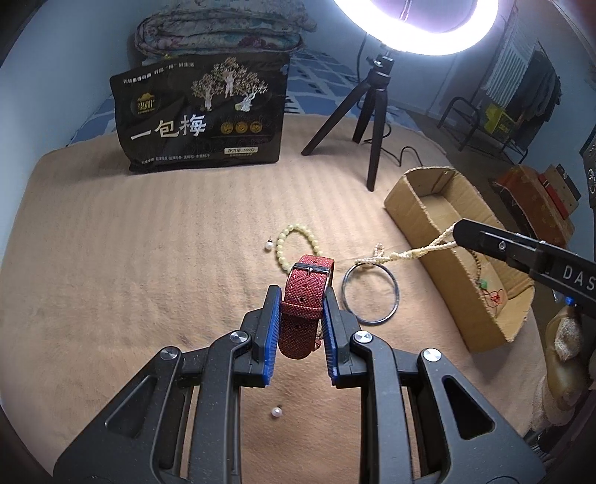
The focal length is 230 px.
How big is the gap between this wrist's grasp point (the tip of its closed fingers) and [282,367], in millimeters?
95

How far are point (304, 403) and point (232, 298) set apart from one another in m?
0.118

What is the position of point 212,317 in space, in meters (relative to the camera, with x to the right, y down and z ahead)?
(-0.079, 0.076, 0.191)

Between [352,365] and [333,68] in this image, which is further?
[333,68]

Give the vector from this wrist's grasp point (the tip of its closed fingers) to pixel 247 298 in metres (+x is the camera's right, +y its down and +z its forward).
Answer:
(-0.048, 0.025, 0.078)

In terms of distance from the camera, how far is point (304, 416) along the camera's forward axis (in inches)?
6.02

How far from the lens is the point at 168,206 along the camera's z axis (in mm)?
250

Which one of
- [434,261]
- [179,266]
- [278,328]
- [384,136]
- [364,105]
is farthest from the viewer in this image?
[384,136]

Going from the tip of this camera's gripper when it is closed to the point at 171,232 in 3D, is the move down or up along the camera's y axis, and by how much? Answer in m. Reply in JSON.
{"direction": "up", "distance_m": 0.037}

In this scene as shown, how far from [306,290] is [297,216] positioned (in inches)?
7.04

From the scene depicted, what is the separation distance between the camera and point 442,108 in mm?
1624

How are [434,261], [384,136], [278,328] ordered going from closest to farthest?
1. [278,328]
2. [434,261]
3. [384,136]

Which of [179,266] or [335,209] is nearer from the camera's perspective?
[179,266]

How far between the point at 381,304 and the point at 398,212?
0.417 feet

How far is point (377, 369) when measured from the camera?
61 mm

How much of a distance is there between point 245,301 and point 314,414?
0.410 feet

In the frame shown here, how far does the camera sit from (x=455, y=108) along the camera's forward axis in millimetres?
1465

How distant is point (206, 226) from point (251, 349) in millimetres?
197

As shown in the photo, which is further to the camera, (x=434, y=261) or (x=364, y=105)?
(x=364, y=105)

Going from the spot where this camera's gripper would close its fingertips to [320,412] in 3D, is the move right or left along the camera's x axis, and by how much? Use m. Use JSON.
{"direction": "right", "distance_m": 0.020}

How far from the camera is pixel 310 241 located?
0.852 ft

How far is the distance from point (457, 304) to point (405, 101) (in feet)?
6.432

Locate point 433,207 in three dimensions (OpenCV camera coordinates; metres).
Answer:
(0.224, -0.045, 0.335)

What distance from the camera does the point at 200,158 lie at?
289 mm

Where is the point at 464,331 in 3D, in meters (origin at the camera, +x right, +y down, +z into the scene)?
(0.206, 0.121, 0.211)

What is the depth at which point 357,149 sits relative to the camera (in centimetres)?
39.7

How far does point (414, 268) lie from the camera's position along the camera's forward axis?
26.3 cm
